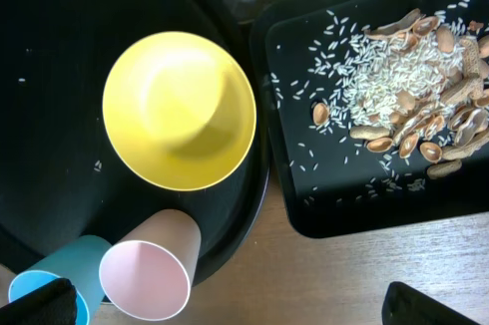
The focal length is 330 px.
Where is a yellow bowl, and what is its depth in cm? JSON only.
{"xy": [178, 101], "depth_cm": 28.5}
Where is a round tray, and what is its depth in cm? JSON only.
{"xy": [14, 58], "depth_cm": 29.8}
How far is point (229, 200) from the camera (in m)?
0.315
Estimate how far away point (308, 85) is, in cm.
27.1
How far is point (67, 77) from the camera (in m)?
0.297
